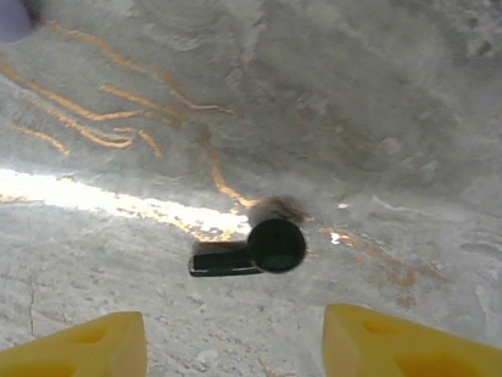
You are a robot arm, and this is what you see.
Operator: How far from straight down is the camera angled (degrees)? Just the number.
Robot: 24
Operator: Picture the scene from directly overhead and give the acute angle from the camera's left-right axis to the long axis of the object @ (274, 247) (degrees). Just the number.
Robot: 28
